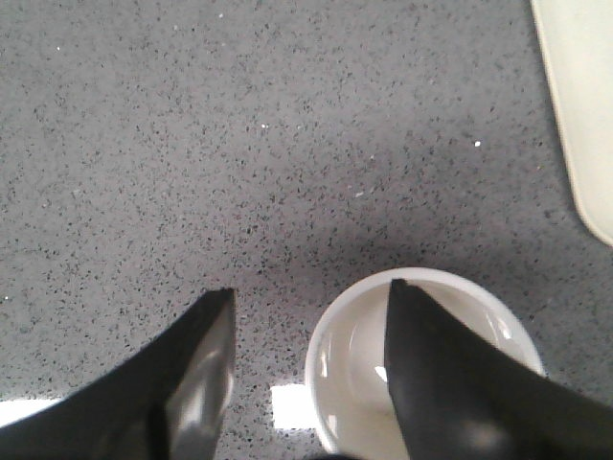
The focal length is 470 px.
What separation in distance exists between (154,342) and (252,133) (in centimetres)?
24.5

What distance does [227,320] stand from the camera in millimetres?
106

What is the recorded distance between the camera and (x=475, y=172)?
0.287m

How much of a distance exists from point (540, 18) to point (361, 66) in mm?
111

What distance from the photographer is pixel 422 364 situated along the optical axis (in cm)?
9.6

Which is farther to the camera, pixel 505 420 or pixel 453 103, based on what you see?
pixel 453 103

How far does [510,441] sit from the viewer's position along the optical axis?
0.212 feet

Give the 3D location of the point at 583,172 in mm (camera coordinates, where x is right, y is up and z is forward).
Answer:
(160, 21, 274)

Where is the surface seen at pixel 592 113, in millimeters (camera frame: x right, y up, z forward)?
(169, 56, 280)

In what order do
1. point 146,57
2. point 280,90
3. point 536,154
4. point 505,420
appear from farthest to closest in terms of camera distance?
point 146,57 > point 280,90 > point 536,154 > point 505,420

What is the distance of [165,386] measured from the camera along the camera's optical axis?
2.90 inches

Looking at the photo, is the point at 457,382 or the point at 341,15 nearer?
the point at 457,382

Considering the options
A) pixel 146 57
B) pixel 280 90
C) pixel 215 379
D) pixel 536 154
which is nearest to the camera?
pixel 215 379

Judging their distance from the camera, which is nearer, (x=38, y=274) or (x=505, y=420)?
(x=505, y=420)

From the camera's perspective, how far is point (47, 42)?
36.7 cm

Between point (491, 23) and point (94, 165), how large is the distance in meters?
0.287

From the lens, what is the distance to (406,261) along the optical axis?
28.5cm

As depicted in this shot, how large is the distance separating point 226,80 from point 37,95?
15.0cm

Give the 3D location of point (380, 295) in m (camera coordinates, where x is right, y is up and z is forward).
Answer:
(0.041, -0.049, 0.265)

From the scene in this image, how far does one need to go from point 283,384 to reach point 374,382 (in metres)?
0.055

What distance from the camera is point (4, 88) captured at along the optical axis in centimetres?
36.7

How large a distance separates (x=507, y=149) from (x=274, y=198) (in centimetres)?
14.8

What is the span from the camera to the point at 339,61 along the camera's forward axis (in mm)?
319
